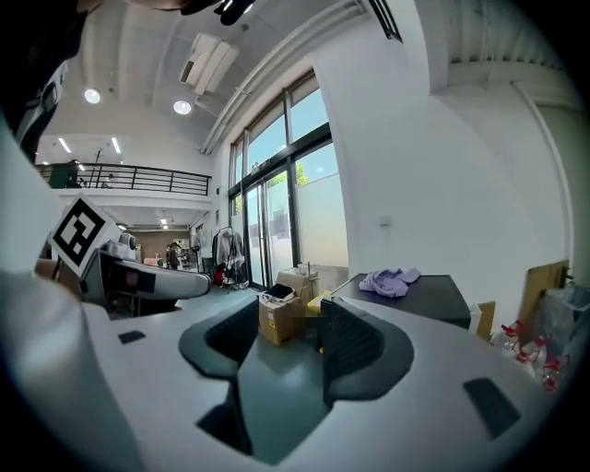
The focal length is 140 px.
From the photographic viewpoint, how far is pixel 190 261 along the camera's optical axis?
395.5 centimetres

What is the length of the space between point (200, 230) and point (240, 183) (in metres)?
2.640

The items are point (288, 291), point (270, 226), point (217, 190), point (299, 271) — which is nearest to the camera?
point (288, 291)

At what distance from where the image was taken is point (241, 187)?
3.376 meters

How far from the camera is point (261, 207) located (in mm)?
2833

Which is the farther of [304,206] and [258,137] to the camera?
[258,137]

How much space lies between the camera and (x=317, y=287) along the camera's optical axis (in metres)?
1.625

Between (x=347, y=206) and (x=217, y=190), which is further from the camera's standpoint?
(x=217, y=190)

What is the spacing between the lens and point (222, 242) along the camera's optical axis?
116.09 inches

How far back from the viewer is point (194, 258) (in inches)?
154.29

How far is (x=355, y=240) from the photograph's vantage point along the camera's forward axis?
1259 millimetres

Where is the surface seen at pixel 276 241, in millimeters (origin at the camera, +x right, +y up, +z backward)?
(-351, -187, -2560)

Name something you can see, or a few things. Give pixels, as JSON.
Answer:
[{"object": "machine", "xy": [419, 295]}]

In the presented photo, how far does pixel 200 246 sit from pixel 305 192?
3566 millimetres

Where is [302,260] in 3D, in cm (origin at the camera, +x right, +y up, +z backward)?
(12.2, -45.6, -211.4)

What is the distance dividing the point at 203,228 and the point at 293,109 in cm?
490.7

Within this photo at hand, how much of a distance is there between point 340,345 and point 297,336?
168.1cm

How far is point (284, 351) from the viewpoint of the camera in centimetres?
109.6
